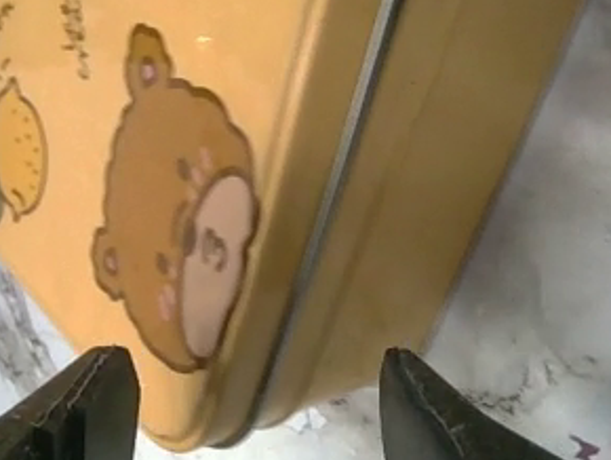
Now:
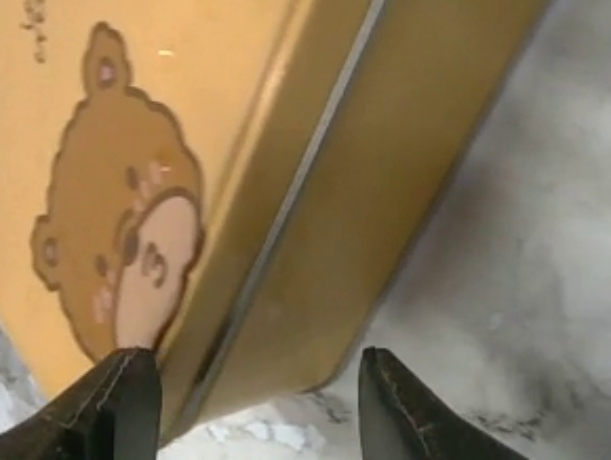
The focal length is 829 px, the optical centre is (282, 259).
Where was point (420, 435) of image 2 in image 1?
on the gripper
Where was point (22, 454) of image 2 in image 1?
on the gripper
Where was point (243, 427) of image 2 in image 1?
hidden
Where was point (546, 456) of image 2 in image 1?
[525, 428]
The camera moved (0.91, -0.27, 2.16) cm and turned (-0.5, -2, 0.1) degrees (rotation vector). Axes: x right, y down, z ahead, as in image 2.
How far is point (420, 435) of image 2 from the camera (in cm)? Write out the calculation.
In image 1: it moves with the camera, so can't triangulate
Estimated depth: about 9.8 cm
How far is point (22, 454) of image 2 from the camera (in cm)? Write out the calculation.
In image 1: it moves with the camera, so can't triangulate
Estimated depth: about 9.5 cm
